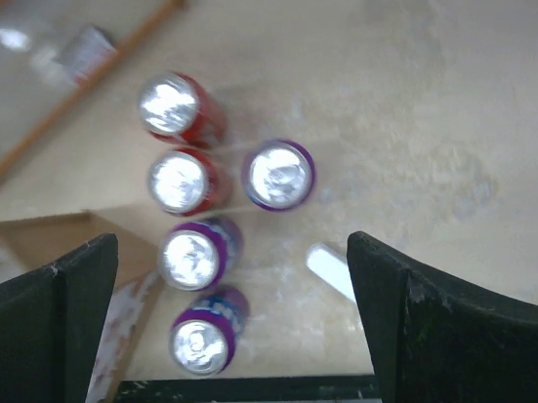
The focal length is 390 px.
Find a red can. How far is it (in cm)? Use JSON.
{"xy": [180, 114], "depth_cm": 34.0}
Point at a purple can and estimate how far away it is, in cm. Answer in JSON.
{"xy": [205, 334], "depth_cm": 34.5}
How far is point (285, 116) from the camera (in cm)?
43.8
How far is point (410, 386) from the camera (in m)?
0.096
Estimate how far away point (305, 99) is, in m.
0.433
